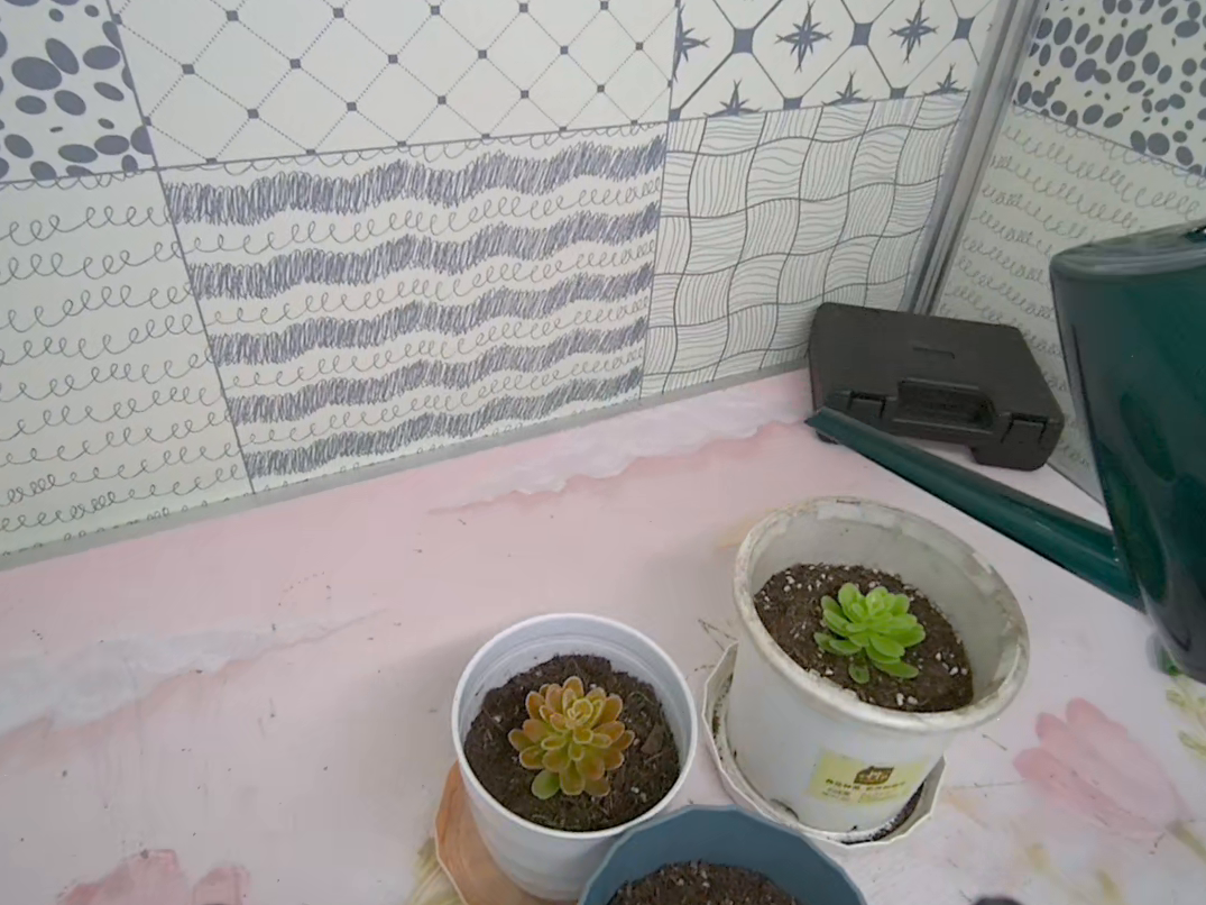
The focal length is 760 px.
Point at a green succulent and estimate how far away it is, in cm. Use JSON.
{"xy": [870, 630], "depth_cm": 44.7}
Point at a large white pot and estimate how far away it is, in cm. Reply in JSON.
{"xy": [839, 756], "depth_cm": 42.4}
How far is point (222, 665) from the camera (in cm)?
55.4
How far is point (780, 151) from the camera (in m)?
0.751
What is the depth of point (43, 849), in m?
0.454
